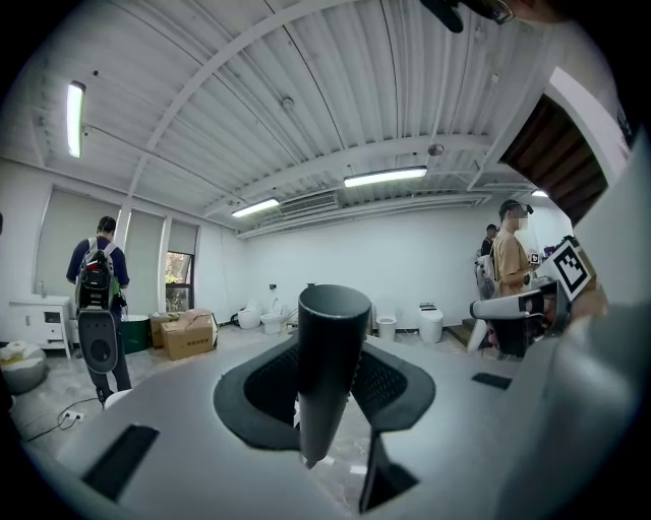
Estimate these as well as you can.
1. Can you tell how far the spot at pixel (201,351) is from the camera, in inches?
71.6 in
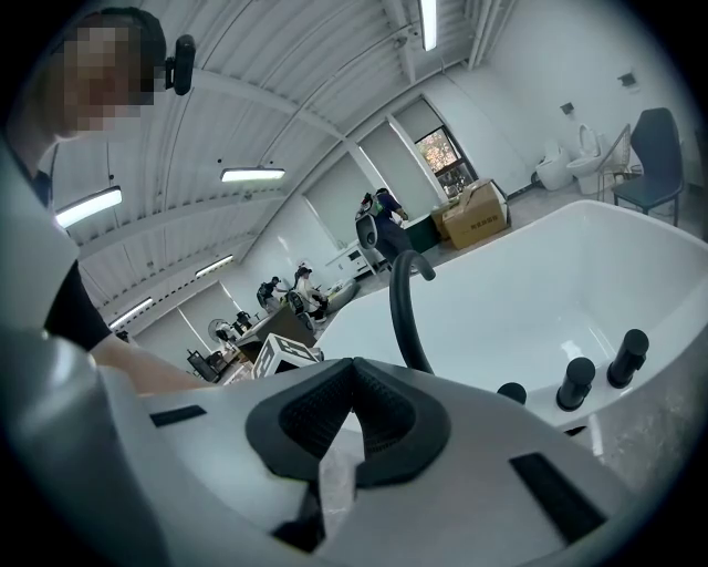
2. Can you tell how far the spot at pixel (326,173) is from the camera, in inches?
129.5 in
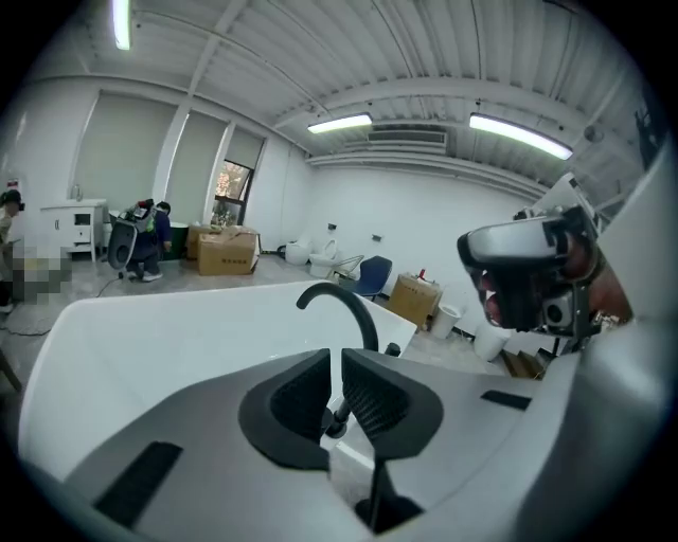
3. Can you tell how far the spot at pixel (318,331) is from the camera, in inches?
44.8 in
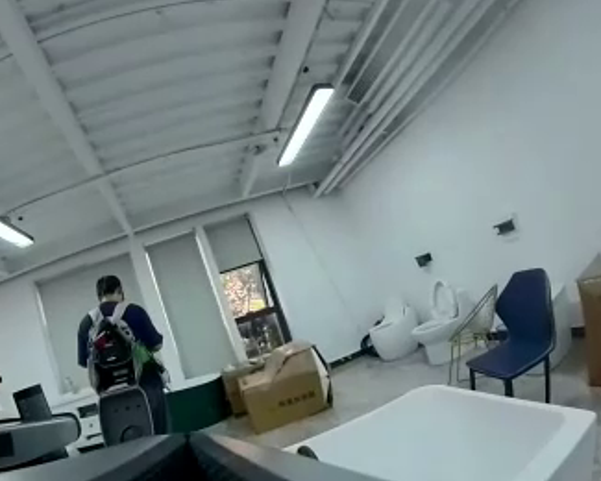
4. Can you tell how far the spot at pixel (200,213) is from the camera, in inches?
151.7 in
